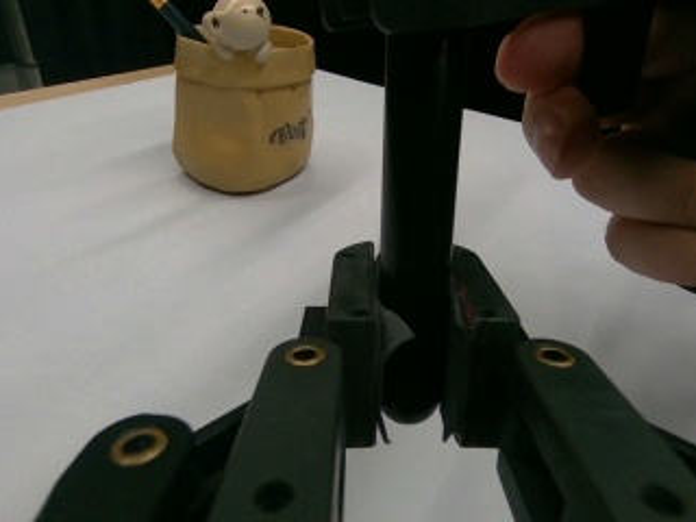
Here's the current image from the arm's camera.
> depth from camera for the spot at pixel (1, 320)
Approximately 0.178 metres
> Is the spot at pixel (423, 244) located more distant from the camera compared to the spot at pixel (38, 61)? (yes/no)
No
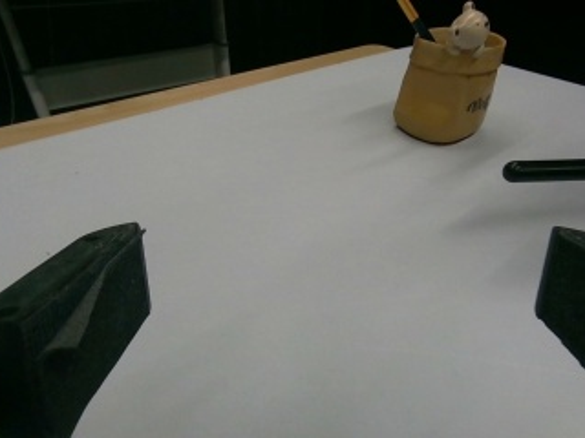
> depth from camera for the spot at pixel (329, 44)
Approximately 1.478 metres
> Is the spot at pixel (434, 322) located more distant from the camera compared to the spot at pixel (185, 64)? (yes/no)
No
